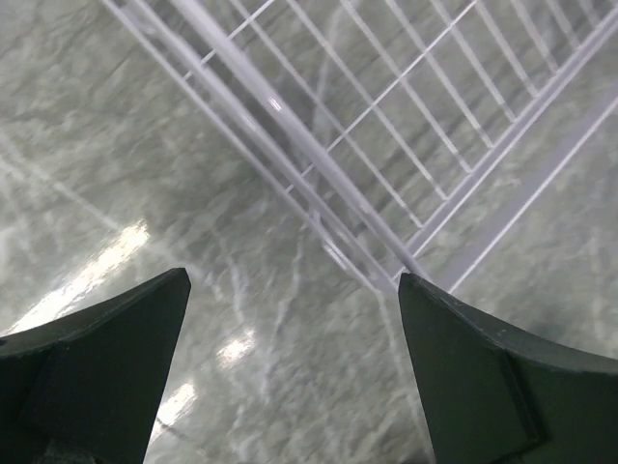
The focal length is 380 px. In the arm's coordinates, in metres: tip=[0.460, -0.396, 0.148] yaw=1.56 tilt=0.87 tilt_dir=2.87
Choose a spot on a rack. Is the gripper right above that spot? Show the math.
Rack: at (385, 106)
Where the gripper would land: (248, 249)
Gap right in the picture ≈ 0.104 m
Gap up in the picture ≈ 0.109 m
Picture right, in the arm's axes = (cos(yaw), sin(yaw)) = (cos(1.56), sin(1.56)) = (0.011, 1.000)
Picture up, in the arm's axes = (-sin(yaw), cos(yaw)) = (-1.000, 0.011)
Move = gap right * picture right + gap up * picture up = 0.104 * (0.011, 1.000) + 0.109 * (-1.000, 0.011) = (-0.108, 0.105) m
Goal = tip + move = (0.460, -0.396) + (-0.108, 0.105) = (0.352, -0.291) m
Distance to move = sqrt((-0.108)^2 + 0.105^2) = 0.151 m
Lined up (within 0.02 m)? 0.151 >= 0.02, so no
